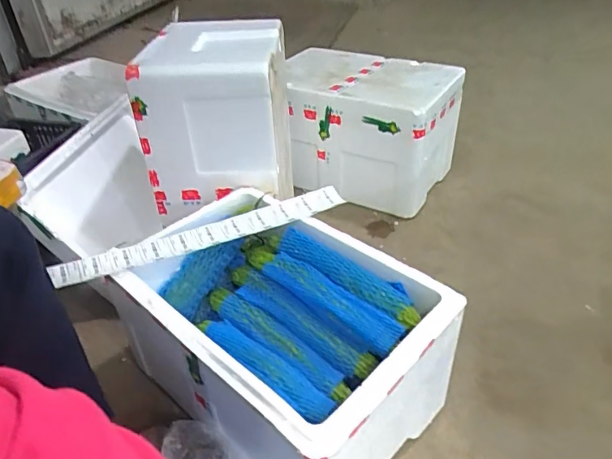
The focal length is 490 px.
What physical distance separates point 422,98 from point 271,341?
0.645 metres

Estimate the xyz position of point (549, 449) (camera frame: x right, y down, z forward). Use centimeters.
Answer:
(34.8, 31.5, 70.5)

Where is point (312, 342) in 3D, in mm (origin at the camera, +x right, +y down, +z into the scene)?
(10, 156, 681)

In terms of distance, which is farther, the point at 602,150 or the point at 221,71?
the point at 602,150

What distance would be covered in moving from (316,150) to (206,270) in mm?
493

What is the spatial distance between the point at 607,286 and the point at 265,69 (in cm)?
78.3

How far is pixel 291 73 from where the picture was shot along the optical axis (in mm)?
1171

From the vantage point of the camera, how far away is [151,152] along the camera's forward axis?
821mm

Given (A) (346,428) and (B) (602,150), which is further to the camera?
(B) (602,150)

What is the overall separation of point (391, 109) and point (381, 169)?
143mm

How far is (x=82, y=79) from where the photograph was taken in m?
1.118

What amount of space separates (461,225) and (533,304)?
9.65 inches

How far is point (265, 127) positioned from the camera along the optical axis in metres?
0.818

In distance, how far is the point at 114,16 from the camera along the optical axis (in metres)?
1.814

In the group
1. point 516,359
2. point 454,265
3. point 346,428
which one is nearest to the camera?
point 346,428

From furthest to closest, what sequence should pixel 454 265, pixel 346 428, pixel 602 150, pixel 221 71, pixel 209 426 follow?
pixel 602 150
pixel 454 265
pixel 221 71
pixel 209 426
pixel 346 428

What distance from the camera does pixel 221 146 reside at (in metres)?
0.817

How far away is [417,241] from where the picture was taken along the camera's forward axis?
109.0 centimetres

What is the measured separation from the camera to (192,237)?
2.399 ft

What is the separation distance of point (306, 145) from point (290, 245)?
46.1 cm

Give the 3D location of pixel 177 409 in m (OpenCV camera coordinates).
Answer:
(-0.205, 0.287, 0.789)

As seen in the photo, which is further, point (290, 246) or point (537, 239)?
point (537, 239)

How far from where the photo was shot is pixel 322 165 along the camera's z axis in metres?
1.193
